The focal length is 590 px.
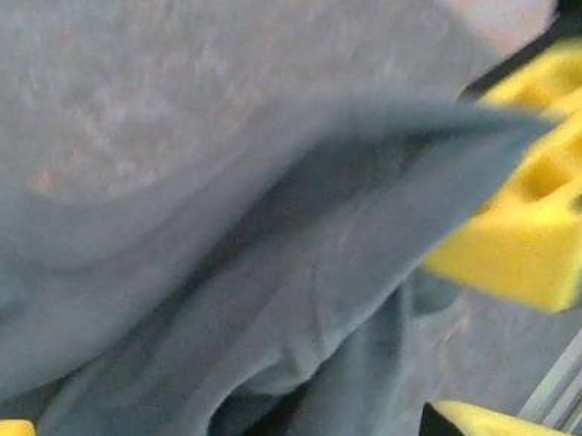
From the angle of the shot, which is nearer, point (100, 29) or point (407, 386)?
point (407, 386)

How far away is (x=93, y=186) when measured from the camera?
0.43 m

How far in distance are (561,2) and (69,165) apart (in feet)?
1.15

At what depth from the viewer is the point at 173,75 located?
513 millimetres

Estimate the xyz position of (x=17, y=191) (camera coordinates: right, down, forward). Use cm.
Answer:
(-19.6, -1.9, 39.9)

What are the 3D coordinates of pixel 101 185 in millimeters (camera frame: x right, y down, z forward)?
(-143, -25, 429)

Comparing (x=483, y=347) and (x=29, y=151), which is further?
(x=483, y=347)

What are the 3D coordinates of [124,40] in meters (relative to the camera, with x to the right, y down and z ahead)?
(-0.149, -0.159, 0.510)

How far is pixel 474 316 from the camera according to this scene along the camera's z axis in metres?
0.52

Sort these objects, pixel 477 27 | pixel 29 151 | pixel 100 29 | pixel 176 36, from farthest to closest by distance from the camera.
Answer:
pixel 477 27 > pixel 176 36 > pixel 100 29 > pixel 29 151

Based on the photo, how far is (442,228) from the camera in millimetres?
138

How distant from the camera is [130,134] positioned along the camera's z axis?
1.523 ft

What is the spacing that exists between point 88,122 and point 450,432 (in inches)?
16.74

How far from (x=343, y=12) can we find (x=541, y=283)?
22.54 inches

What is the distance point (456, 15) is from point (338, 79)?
23.9cm

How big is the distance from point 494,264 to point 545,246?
0.50 inches

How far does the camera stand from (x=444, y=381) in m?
0.47

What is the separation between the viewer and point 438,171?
14.3 centimetres

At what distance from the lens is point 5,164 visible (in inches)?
15.99

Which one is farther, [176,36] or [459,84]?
[459,84]

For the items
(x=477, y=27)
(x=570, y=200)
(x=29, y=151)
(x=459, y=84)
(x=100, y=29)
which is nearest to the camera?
(x=570, y=200)

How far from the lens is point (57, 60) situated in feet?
1.54

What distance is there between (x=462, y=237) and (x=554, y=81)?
47mm
